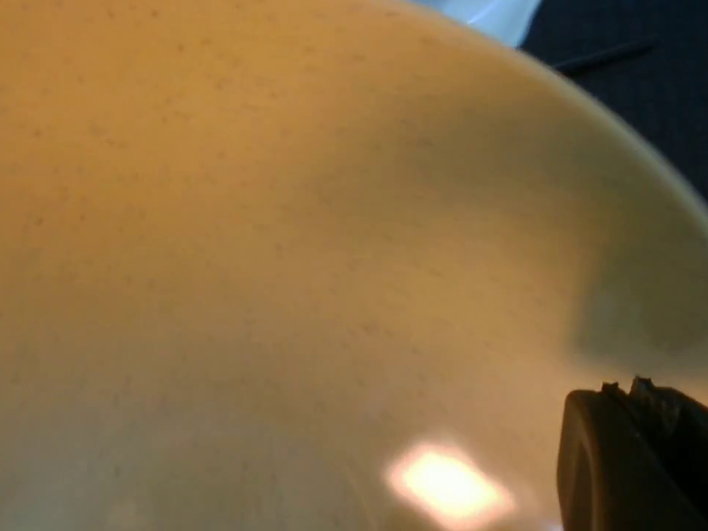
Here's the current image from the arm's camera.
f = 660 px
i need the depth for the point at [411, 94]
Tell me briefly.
Estimated at 4.6 inches.
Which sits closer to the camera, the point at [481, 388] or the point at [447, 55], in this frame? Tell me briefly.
the point at [447, 55]
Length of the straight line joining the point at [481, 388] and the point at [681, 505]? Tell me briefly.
~2.4 inches
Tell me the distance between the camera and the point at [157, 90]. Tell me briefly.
I'd estimate 4.4 inches.
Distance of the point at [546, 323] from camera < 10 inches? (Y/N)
Y.
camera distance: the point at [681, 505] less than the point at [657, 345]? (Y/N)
Y.
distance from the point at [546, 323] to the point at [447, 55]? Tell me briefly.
About 2.3 inches.
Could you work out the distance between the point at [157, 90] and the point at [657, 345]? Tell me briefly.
Around 4.1 inches, point to point.
